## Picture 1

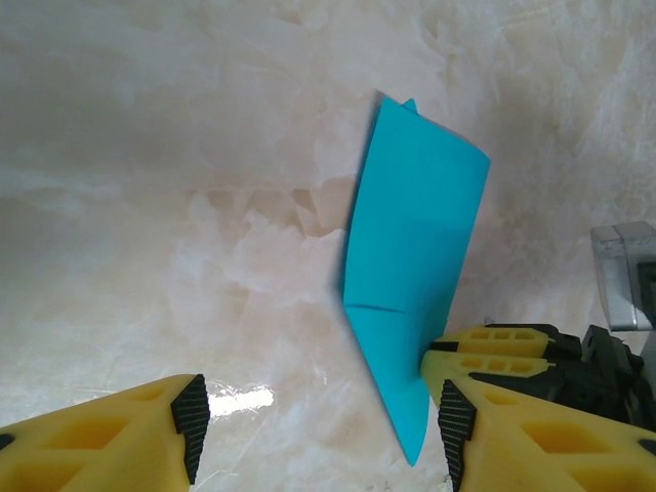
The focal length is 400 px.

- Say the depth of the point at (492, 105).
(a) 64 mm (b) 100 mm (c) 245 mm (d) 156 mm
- c
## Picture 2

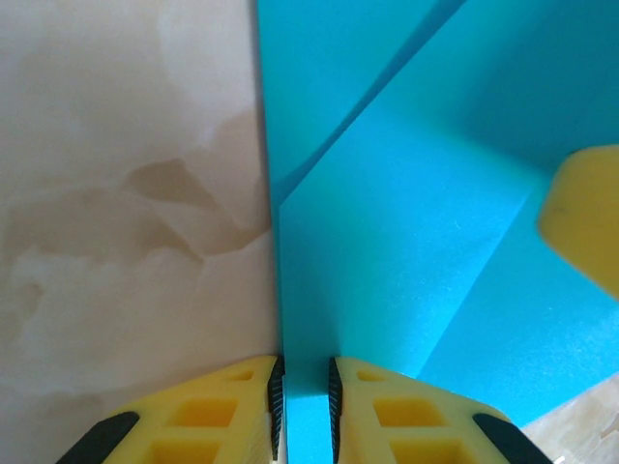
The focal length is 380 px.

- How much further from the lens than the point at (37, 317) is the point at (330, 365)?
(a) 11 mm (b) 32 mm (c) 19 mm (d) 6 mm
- b
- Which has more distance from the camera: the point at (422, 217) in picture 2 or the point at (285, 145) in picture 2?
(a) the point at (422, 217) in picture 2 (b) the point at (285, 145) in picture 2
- a
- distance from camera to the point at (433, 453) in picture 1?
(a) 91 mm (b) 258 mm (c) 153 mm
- b
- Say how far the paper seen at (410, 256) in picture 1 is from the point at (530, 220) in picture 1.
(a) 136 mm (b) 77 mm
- a
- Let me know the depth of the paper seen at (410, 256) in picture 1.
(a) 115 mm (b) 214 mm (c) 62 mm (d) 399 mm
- b
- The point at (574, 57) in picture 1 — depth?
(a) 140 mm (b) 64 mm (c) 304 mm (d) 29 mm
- c
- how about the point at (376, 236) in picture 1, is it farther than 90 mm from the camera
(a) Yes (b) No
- a
